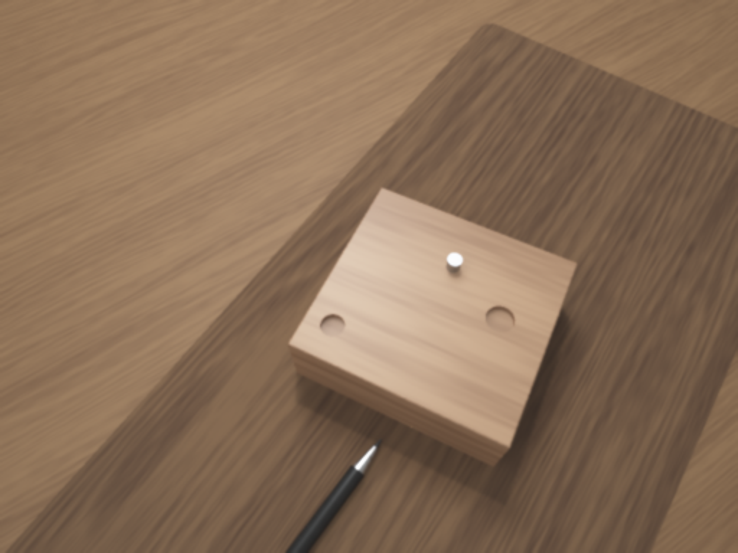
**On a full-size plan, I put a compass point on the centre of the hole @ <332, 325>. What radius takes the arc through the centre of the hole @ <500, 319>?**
Approximately 7.6cm.

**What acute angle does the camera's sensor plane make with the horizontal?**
Approximately 29 degrees.

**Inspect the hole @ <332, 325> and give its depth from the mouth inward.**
Approximately 0.3cm.

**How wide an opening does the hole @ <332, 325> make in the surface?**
Approximately 1.1cm.

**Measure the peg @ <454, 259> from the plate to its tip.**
Approximately 0.7cm.

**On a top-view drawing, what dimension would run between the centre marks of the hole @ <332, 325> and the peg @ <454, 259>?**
Approximately 6.4cm.

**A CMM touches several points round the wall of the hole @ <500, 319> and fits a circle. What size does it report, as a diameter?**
Approximately 1.3cm.

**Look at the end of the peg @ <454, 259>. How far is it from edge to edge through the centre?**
Approximately 0.7cm.

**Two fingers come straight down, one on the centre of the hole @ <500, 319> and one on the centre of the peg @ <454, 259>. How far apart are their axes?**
Approximately 3.4cm.

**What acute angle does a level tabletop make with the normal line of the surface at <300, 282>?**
Approximately 90 degrees.

